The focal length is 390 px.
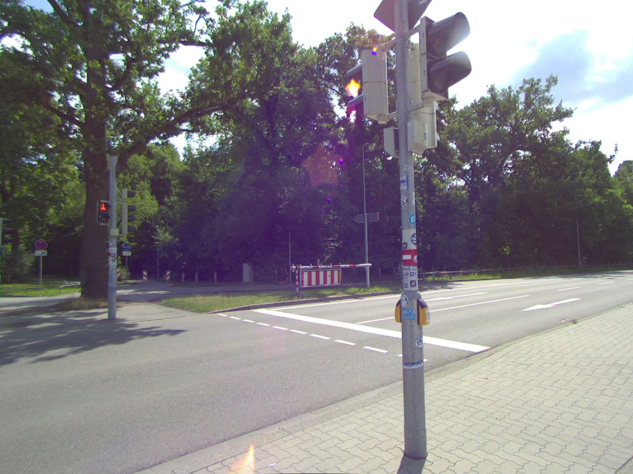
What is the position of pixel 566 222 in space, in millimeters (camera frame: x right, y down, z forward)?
(31920, -1739, 49907)

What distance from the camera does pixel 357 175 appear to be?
3413cm

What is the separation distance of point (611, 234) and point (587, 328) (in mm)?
62073

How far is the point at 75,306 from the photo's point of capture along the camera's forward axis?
39.4 feet

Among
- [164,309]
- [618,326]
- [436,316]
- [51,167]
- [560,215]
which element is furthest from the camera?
[560,215]

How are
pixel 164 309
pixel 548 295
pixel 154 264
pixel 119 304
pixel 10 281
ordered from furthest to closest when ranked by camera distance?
pixel 154 264 > pixel 10 281 > pixel 548 295 > pixel 119 304 > pixel 164 309

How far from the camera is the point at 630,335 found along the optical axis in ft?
21.7

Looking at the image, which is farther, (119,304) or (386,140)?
(119,304)

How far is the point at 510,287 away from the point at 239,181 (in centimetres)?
1849

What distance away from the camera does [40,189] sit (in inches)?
1440

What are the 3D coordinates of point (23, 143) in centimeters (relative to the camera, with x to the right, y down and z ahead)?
(-2552, -777, 3378)

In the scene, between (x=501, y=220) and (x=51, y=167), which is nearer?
(x=51, y=167)

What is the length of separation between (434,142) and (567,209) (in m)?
49.1

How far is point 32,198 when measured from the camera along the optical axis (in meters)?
33.8

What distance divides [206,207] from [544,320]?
29.6m

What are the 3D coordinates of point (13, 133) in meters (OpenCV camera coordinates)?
(-31.95, -10.47, 40.88)

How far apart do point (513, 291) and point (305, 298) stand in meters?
8.41

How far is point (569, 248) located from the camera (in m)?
64.0

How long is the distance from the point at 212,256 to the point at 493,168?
37687mm

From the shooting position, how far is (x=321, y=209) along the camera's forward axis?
88.0ft

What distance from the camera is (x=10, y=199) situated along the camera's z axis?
3364cm

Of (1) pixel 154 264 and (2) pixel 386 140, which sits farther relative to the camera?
(1) pixel 154 264

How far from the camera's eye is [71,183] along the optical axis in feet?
106
